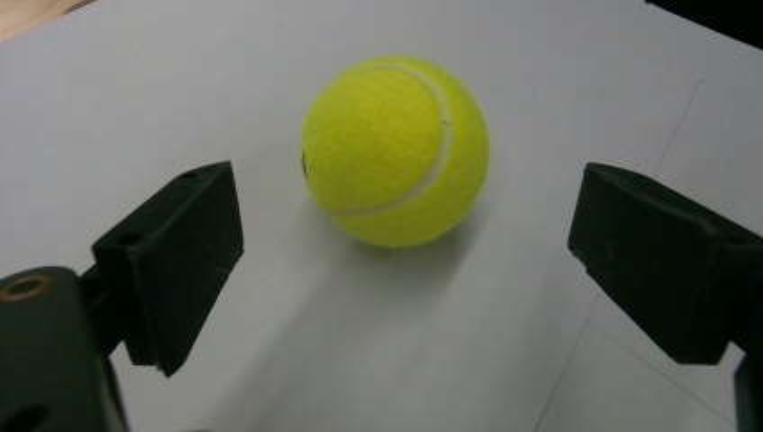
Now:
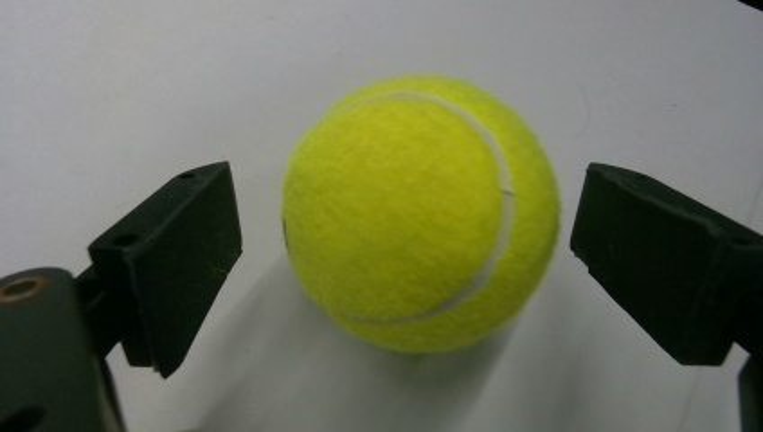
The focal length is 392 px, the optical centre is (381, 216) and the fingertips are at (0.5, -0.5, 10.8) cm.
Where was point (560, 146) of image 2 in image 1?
[510, 122]
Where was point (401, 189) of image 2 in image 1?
[379, 119]
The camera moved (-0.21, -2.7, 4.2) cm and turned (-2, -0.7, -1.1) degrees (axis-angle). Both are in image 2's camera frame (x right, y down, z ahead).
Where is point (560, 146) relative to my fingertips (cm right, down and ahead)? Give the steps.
Same point in image 1: (510, 122)
Lens distortion: small
With the camera's turn undone = (510, 122) rotated by (2, 0.7, 1.1) degrees = (518, 110)
Parallax in x = 518 - 560 = -42 px
Pixels from centre = 518 - 381 = 137 px
Depth = (focal length * move right - pixels from centre * move ahead) / parallax = (392 * (-0.21) - 137 * 4.2) / (-42) = (-82.32 - 575.4) / (-42) = -657.72 / (-42) = 15.7 cm
Right of the camera = (x - centre x) * depth / focal length = (560 - 381) * 15.7 / 392 = 7.2 cm
Down from the camera = (y - centre y) * depth / focal length = (146 - 216) * 15.7 / 392 = -2.8 cm
From the fingertips = (right, down, depth) - fingertips = (7.2, -2.8, 15.7) - (0.5, -0.5, 10.8) = (6.7, -2.3, 4.9) cm
Between the fingers? no
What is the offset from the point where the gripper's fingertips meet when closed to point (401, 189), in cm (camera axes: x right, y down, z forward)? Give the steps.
Same point in image 1: (379, 119)
Lens distortion: small
With the camera's turn undone = (379, 119) rotated by (2, 0.7, 1.1) degrees = (386, 104)
Parallax in y = 104 - 189 = -85 px
Pixels from centre = 104 - 216 = -112 px
Depth = (focal length * move down - pixels from centre * move ahead) / parallax = (392 * (-2.7) - (-112) * 4.2) / (-85) = (-1058.4 - (-470.4)) / (-85) = -588 / (-85) = 6.9 cm
Right of the camera = (x - centre x) * depth / focal length = (401 - 381) * 6.9 / 392 = 0.4 cm
Down from the camera = (y - centre y) * depth / focal length = (189 - 216) * 6.9 / 392 = -0.5 cm
From the fingertips = (right, down, depth) - fingertips = (0.4, -0.5, 6.9) - (0.5, -0.5, 10.8) = (-0.1, 0.0, -3.9) cm
Between the fingers? maybe
